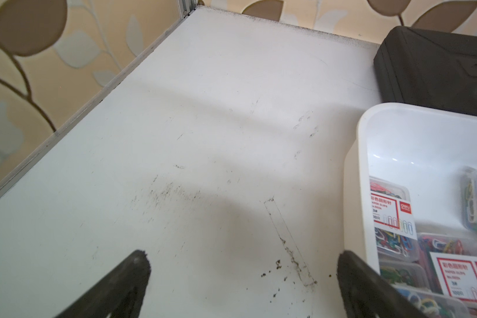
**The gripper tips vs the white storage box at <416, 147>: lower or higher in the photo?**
lower

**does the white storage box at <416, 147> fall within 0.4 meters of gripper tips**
yes

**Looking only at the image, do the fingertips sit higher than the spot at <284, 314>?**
yes

